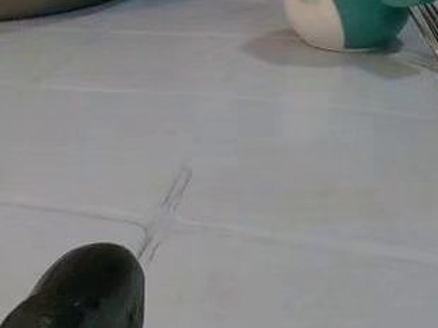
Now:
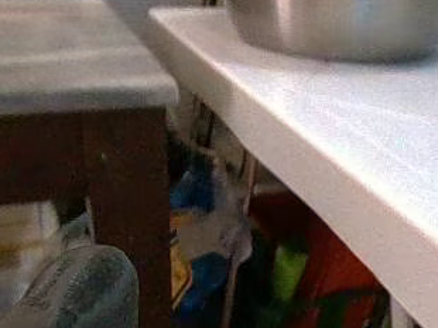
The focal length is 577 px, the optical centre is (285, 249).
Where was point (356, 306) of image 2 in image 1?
hidden
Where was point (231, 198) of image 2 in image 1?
hidden
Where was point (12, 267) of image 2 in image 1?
out of view
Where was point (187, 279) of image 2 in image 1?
out of view
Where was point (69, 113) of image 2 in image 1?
out of view
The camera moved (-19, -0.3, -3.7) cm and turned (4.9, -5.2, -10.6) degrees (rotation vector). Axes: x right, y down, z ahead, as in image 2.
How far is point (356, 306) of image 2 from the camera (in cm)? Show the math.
Same point in image 1: hidden, so can't triangulate
Estimated depth ≈ 104.1 cm
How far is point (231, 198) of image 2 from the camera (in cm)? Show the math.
Same point in image 1: hidden, so can't triangulate
Estimated depth ≈ 81.9 cm
